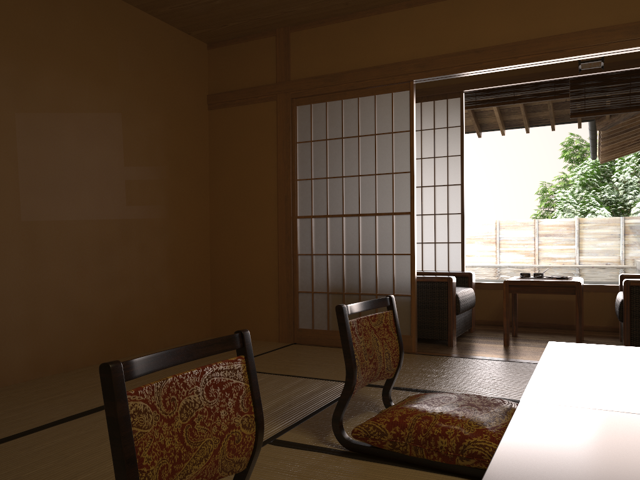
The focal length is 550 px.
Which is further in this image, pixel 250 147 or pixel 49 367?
pixel 250 147

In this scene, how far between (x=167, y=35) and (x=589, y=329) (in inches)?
171

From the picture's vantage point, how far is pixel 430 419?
6.36ft

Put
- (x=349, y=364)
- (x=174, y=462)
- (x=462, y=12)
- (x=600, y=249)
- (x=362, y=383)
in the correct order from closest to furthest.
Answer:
(x=174, y=462) < (x=349, y=364) < (x=362, y=383) < (x=462, y=12) < (x=600, y=249)

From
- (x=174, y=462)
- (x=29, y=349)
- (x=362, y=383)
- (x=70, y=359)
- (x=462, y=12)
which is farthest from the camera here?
(x=462, y=12)

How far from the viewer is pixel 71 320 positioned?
3492mm

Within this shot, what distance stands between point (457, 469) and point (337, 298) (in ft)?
18.1

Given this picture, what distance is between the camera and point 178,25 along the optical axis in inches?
170

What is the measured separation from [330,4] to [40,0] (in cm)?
188

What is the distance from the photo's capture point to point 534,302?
5.16 metres

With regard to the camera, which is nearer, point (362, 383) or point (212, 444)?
point (212, 444)

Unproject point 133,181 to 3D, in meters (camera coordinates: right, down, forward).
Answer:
(-1.33, -0.50, 3.96)

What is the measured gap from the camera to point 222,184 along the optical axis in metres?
4.68

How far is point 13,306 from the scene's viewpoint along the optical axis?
3.14m

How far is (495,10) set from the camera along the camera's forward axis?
367cm

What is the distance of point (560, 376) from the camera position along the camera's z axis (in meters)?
1.72

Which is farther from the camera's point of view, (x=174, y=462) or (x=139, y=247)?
(x=139, y=247)

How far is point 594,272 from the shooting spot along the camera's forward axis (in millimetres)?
8338

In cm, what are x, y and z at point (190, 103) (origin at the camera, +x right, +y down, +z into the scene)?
(-106, -121, 452)

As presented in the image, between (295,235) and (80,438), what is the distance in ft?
8.02

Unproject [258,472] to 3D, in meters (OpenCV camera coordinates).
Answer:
(-0.21, 0.75, 1.88)

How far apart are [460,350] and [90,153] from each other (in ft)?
9.49

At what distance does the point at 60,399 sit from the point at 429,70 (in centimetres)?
308
